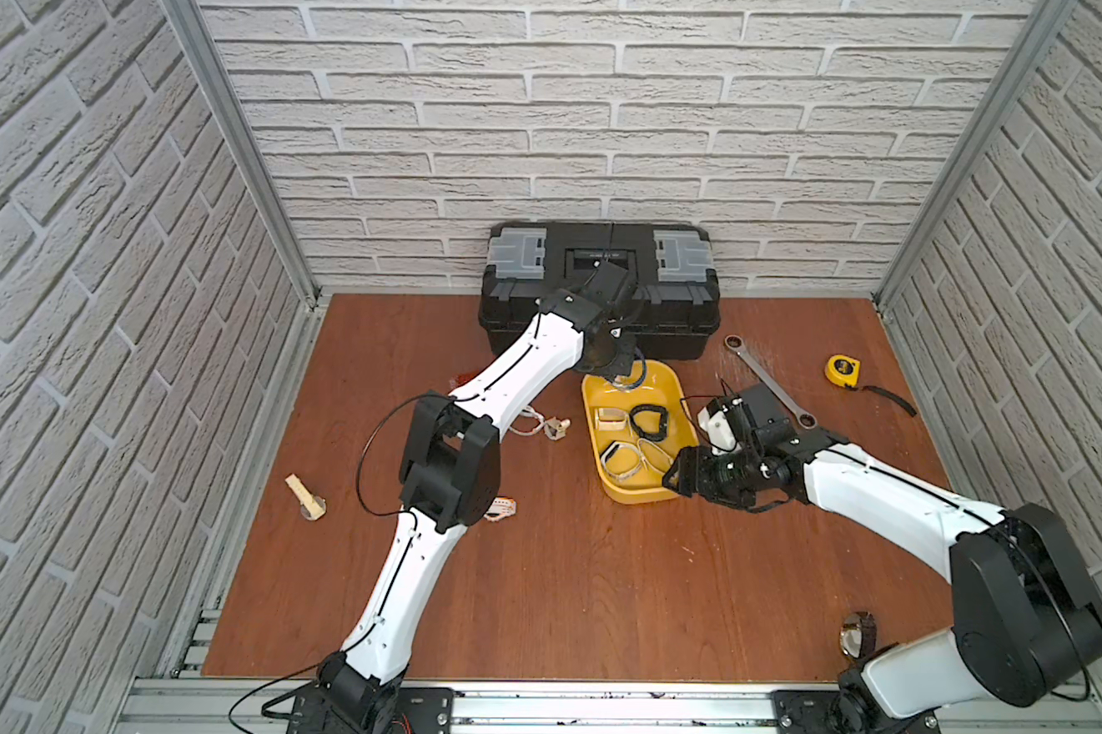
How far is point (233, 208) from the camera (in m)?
1.00
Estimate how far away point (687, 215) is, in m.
1.14
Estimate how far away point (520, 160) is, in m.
1.04
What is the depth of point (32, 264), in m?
0.61
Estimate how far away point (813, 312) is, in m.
1.22
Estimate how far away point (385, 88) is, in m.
0.94
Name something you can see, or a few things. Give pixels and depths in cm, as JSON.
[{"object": "dark watch near base", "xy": [858, 634], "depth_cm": 77.7}]
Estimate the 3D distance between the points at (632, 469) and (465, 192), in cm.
57.1
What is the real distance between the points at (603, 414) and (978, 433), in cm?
61.8
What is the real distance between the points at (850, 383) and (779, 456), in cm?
50.4
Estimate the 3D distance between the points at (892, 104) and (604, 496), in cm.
77.4
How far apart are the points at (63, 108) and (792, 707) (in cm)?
109.5
